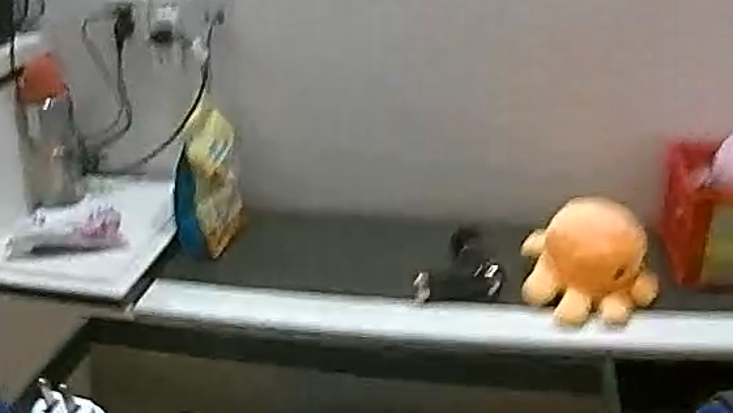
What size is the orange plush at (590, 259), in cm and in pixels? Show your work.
Actual size ≈ 15.8 cm
Edges: (590, 198), (590, 313)
Size in pixels = 313 - 198 = 115 px
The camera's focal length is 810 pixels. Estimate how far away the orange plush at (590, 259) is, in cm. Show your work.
Depth = focal length × actual size / size in pixels = 810 × 15.8 / 115 = 111.3 cm
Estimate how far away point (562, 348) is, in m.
0.989
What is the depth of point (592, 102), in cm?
126.2
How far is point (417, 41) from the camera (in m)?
1.282
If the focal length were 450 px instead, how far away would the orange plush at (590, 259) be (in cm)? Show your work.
Depth = focal length × actual size / size in pixels = 450 × 15.8 / 115 = 61.8 cm
